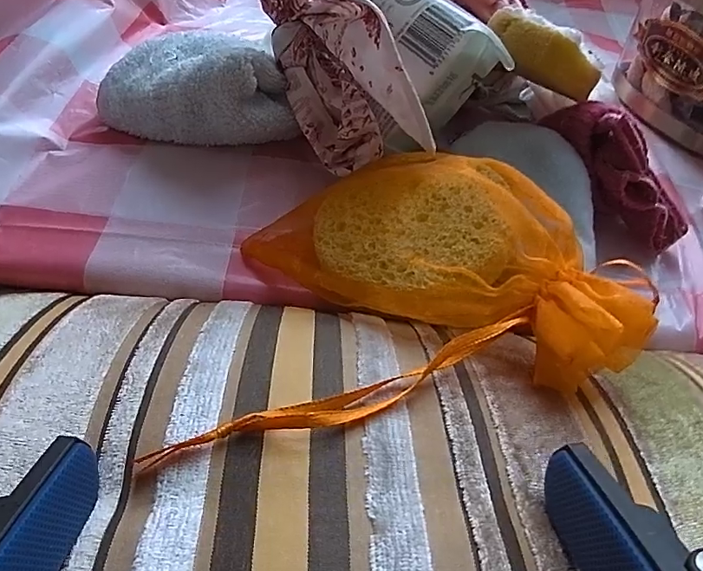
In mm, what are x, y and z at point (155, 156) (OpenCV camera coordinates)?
(-96, -64, 247)

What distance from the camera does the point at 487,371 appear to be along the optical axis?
14.7 centimetres

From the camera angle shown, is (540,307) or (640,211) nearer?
(540,307)

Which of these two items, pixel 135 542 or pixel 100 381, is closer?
pixel 135 542

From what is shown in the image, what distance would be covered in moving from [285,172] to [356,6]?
87mm

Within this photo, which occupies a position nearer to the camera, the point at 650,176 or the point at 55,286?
the point at 55,286

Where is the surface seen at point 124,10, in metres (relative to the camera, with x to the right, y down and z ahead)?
(-0.155, -0.193, 0.313)

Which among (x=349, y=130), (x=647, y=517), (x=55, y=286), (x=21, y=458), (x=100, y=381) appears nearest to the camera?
(x=647, y=517)

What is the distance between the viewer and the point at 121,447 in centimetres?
11.1

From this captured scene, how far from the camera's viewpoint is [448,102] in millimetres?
253

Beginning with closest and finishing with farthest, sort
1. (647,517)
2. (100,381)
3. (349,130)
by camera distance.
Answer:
(647,517), (100,381), (349,130)

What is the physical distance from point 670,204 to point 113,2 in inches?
14.67

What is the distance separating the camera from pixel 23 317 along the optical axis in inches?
6.42

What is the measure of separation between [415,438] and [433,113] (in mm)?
181

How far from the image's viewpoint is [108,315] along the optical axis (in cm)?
16.3

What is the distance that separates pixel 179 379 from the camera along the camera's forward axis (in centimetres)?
13.1

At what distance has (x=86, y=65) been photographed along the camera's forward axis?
277 millimetres

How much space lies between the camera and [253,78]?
0.221 m

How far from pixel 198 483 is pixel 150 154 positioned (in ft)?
0.626

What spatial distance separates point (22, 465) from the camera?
0.104m

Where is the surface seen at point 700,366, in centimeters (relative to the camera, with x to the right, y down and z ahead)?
(14.3, 3.2, 18.3)

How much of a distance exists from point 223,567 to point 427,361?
8.0 centimetres

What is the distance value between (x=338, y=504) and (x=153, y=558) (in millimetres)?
39
